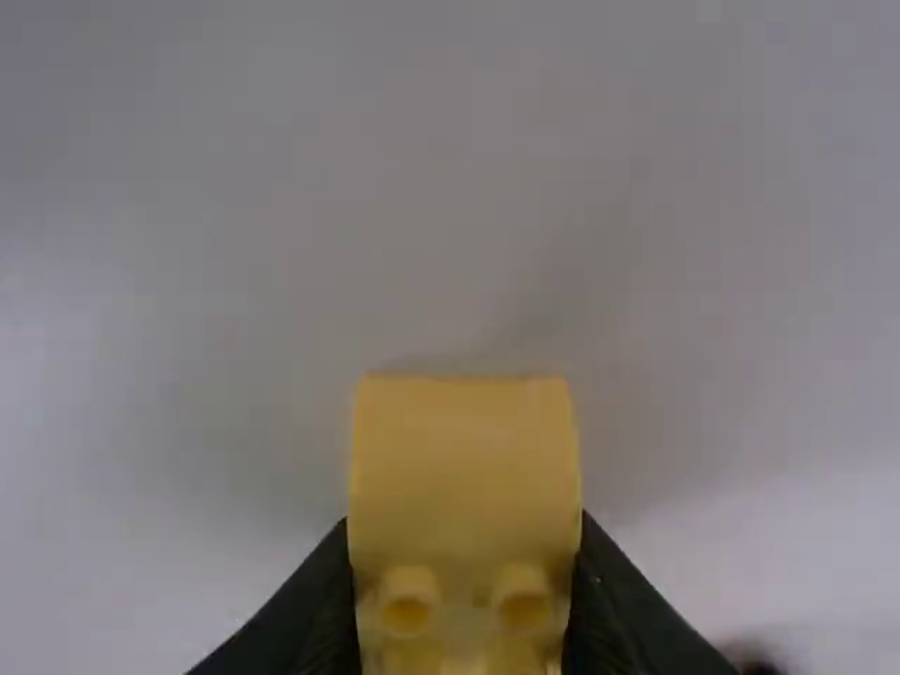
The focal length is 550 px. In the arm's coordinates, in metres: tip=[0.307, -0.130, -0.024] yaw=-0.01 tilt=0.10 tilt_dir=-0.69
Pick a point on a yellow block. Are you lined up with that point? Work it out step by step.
Yellow block: pixel (464, 471)
Spot straight below the gripper: (464, 542)
Gap right in the picture ≈ 0.000 m
Gap up in the picture ≈ 0.025 m
Picture right, in the arm's axes = (cos(yaw), sin(yaw)) = (cos(-0.01), sin(-0.01)) = (1.000, -0.010)
Picture up, in the arm's axes = (-sin(yaw), cos(yaw)) = (0.010, 1.000)
Move = gap right × picture right + gap up × picture up = 0.000 × (1.000, -0.010) + 0.025 × (0.010, 1.000) = (0.000, 0.025) m
New position = tip + move = (0.307, -0.130) + (0.000, 0.025) = (0.307, -0.105) m
Distance to move = √(0.000² + 0.025²) = 0.025 m
Lined up (within 0.02 m)? 0.025 ≥ 0.02, so no
